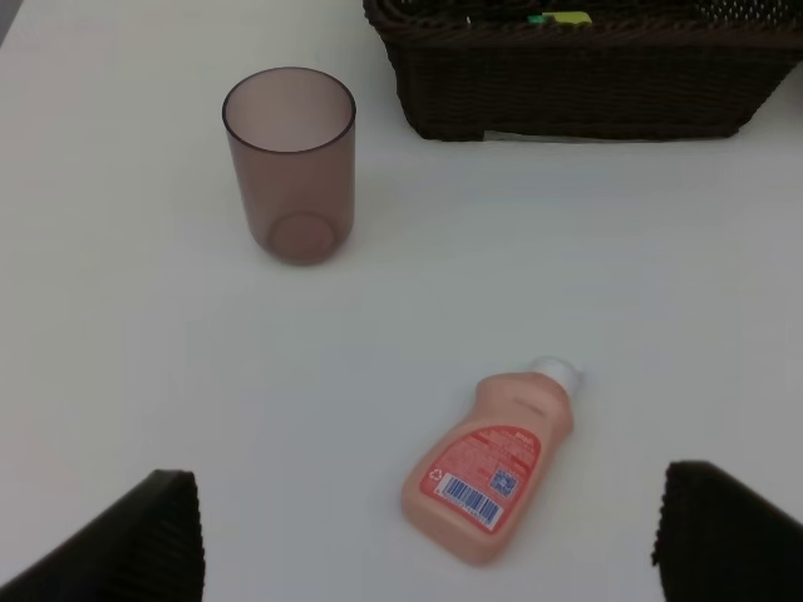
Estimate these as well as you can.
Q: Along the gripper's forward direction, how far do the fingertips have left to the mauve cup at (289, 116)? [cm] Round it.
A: 34
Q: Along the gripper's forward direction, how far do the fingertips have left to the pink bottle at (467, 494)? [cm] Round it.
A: 19
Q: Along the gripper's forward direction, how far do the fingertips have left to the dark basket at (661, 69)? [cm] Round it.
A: 39
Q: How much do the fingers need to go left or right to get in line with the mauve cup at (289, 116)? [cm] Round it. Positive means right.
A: -7
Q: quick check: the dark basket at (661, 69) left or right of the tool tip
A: right
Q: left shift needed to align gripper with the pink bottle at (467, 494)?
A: Nope
